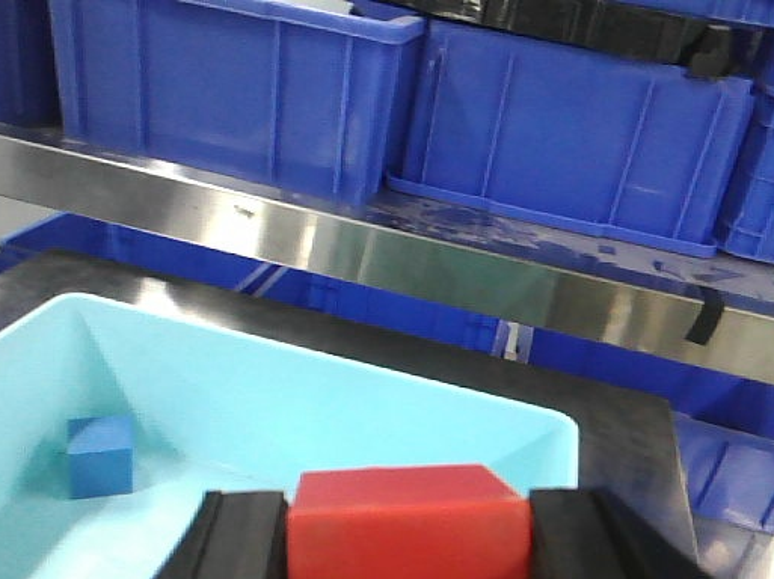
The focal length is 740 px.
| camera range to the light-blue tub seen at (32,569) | 16 inches |
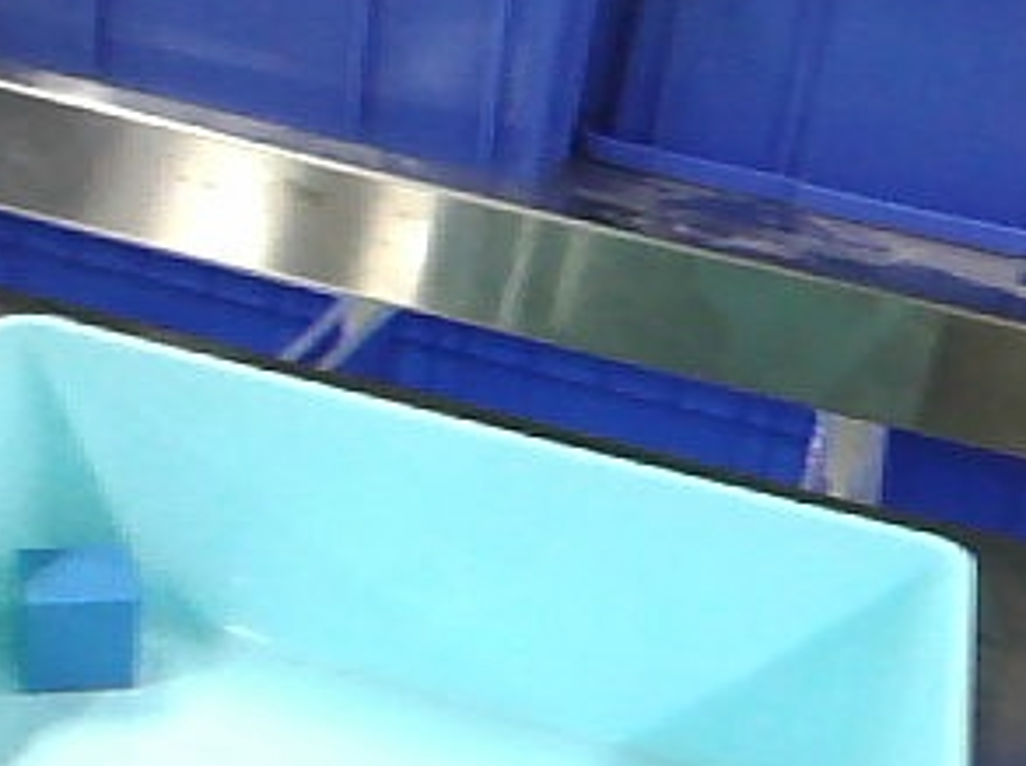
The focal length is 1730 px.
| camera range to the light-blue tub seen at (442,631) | 23 inches |
